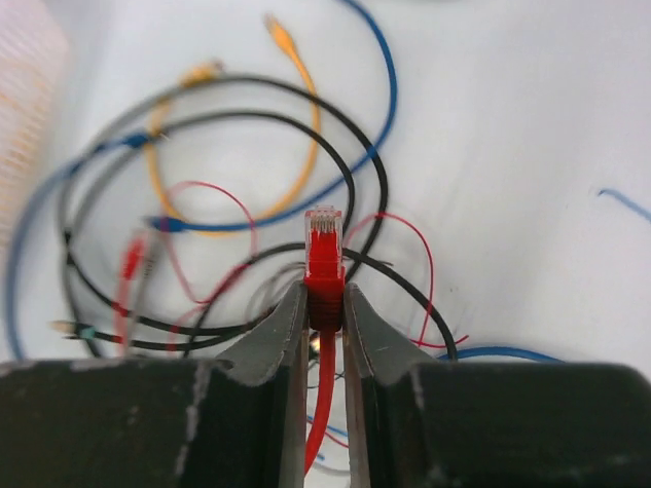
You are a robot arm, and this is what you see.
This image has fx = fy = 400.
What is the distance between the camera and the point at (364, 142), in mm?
334

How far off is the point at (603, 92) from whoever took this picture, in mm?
305

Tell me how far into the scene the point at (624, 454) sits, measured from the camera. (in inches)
1.2

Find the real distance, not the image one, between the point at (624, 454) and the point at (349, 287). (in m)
0.106

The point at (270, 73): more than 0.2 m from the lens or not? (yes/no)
yes

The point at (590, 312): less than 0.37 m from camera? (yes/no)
yes

